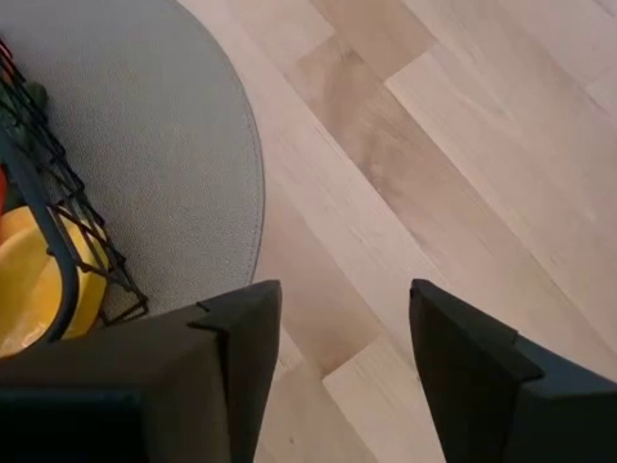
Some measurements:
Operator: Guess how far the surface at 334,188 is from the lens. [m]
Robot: About 0.257 metres.
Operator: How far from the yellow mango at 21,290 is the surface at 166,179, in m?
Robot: Looks like 0.105 metres.
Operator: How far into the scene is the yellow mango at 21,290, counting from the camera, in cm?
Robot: That's 19.5 centimetres.
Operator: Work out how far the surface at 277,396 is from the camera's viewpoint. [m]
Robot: It's about 0.236 metres away.
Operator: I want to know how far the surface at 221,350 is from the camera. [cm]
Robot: About 6.9 centimetres from the camera.
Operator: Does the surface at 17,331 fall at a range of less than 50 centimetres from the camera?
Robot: yes
